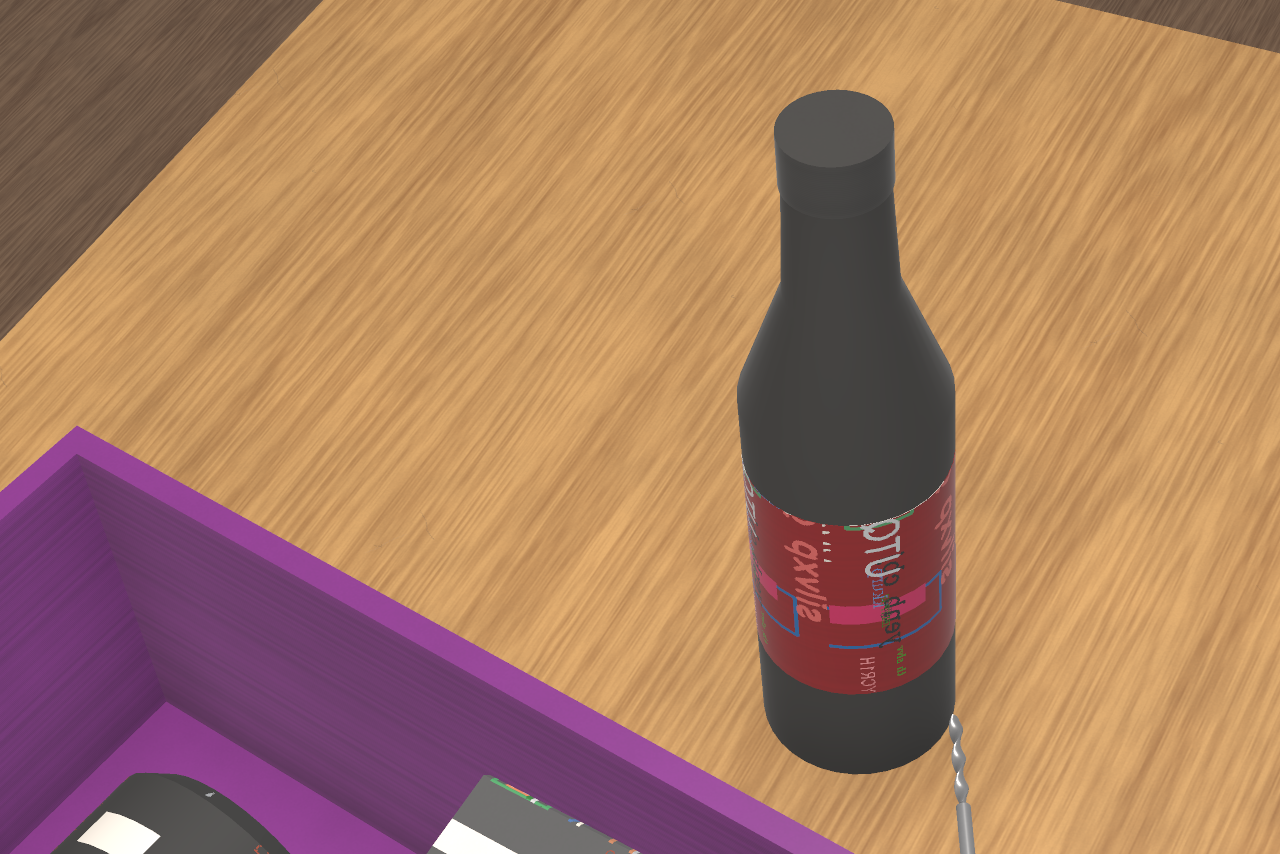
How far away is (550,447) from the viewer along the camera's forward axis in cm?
89.4

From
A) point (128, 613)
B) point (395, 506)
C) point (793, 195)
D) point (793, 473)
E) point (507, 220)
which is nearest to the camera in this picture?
point (793, 195)

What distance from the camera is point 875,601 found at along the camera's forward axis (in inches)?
28.65

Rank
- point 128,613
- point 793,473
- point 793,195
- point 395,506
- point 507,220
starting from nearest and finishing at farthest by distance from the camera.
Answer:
point 793,195, point 793,473, point 128,613, point 395,506, point 507,220

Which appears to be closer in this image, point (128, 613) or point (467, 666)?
point (467, 666)

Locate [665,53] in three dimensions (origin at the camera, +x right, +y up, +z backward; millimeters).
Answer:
(10, 151, -1039)

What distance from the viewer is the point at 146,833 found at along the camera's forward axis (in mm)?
640

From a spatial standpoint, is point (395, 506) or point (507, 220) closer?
point (395, 506)

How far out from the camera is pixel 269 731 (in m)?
0.788

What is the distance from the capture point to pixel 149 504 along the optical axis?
733 millimetres

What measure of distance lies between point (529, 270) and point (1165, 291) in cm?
23.2

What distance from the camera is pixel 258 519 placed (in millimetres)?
882

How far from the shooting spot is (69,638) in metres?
0.774

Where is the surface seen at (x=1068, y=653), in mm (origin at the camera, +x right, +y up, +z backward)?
(135, -71, -812)

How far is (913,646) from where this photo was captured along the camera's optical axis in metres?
0.749

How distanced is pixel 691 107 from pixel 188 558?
0.352 meters

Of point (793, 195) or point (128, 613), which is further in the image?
point (128, 613)

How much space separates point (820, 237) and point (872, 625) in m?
0.137

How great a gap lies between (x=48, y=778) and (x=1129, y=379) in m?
0.386

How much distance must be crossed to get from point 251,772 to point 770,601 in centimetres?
17.9

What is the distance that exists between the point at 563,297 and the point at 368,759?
24.6cm

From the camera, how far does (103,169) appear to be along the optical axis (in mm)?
2431

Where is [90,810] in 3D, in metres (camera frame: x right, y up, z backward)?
(-0.171, -0.119, -0.800)
